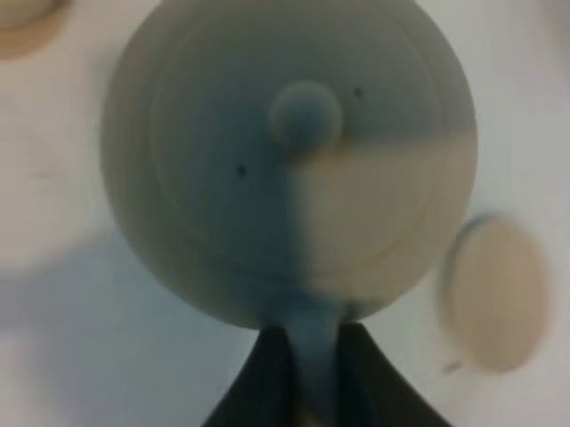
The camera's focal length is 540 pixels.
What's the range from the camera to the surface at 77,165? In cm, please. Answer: 23.4 centimetres
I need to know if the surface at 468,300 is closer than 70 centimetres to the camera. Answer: yes
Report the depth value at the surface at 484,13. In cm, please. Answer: 36.6 centimetres
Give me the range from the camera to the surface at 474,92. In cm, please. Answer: 36.0 centimetres
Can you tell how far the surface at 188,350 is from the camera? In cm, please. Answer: 26.5 centimetres
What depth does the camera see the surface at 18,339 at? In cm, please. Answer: 22.5 centimetres
